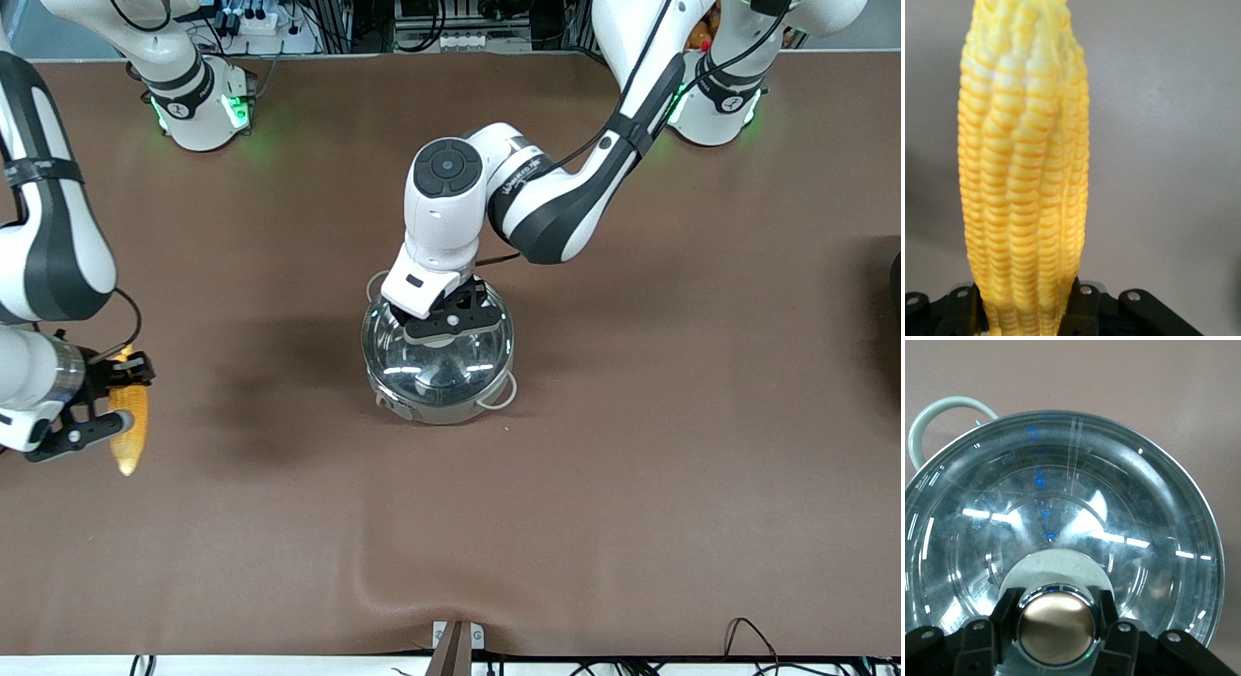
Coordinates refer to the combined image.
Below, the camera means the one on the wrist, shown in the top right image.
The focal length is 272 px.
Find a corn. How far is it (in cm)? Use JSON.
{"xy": [1025, 175], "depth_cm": 8.6}
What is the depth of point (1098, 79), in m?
0.308
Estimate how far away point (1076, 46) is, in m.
0.084
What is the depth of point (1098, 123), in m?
0.323
